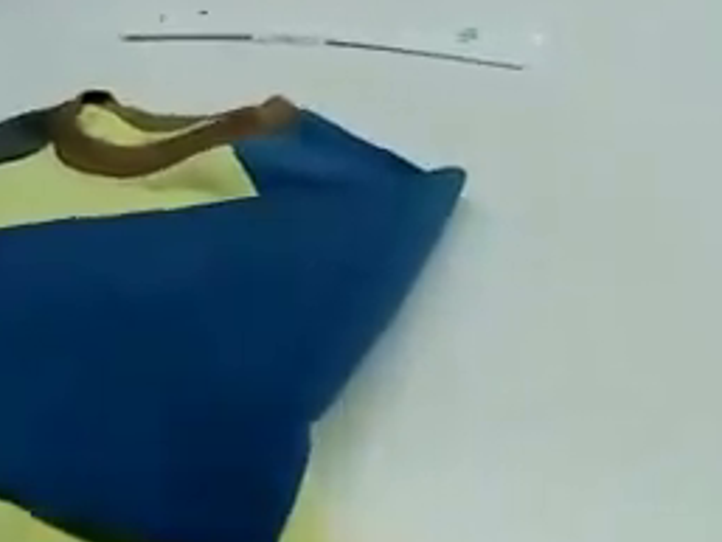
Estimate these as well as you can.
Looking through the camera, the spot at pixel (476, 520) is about 134 mm away.
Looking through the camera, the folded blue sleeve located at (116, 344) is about 170 mm away.
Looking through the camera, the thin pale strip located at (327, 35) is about 356 mm away.
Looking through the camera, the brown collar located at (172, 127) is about 276 mm away.
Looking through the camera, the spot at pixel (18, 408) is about 157 mm away.
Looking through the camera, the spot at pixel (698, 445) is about 143 mm away.
